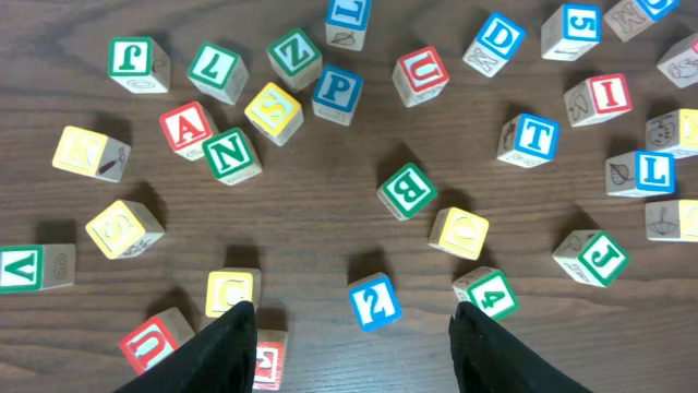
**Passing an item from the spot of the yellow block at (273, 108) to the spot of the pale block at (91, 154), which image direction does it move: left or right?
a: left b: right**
a

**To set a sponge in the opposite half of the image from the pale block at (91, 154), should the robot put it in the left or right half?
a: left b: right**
b

